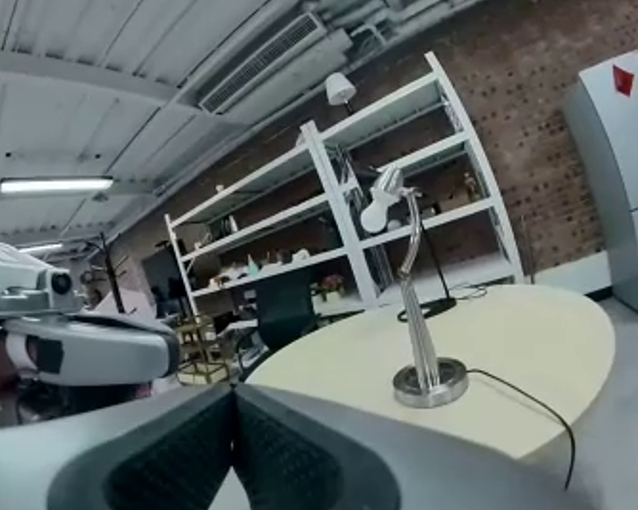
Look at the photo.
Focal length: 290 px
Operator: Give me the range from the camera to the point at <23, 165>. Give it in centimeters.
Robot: Roughly 176.4 centimeters from the viewpoint.
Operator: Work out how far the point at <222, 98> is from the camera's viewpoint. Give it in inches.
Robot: Looks like 84.0 inches.
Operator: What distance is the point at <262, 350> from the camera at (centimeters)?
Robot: I'd estimate 275.0 centimeters.
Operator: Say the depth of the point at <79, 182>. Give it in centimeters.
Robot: Approximately 206.2 centimeters.
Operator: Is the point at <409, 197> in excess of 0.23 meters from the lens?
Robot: yes
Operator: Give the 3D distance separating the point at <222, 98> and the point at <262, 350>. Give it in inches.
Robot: Around 94.2 inches.
